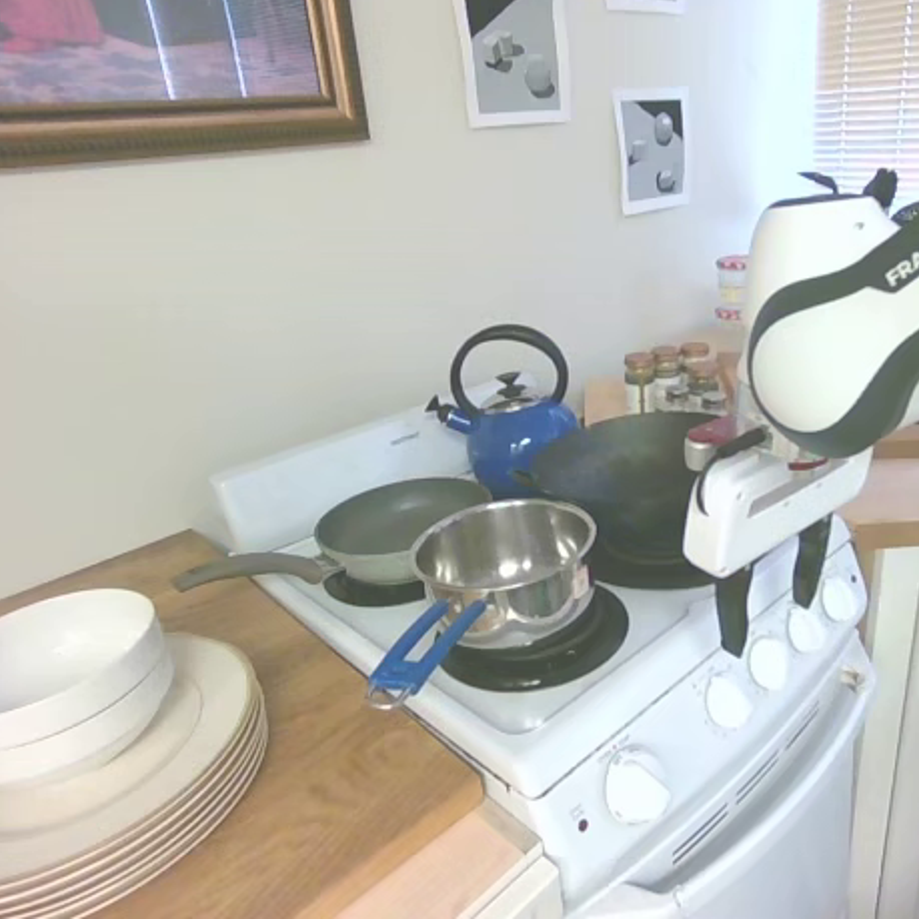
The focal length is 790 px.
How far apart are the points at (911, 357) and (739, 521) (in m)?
0.203
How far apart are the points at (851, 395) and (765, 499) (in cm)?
18.1
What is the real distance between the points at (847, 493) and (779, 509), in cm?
9.8
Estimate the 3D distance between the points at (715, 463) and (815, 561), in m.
0.185
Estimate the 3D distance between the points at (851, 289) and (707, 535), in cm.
21.9
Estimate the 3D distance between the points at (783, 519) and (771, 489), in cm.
3.4
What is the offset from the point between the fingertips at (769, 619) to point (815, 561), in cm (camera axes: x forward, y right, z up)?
-0.1, 3.9, 4.9
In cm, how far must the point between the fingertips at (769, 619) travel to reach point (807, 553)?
6.5
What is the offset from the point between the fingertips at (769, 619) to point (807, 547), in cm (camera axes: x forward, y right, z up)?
-0.3, 3.1, 6.2
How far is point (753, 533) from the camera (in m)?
0.573
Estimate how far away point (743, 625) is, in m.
0.626
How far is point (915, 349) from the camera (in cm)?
38.2
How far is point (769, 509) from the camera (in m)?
0.578
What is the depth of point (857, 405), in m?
0.407
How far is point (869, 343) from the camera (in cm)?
39.5
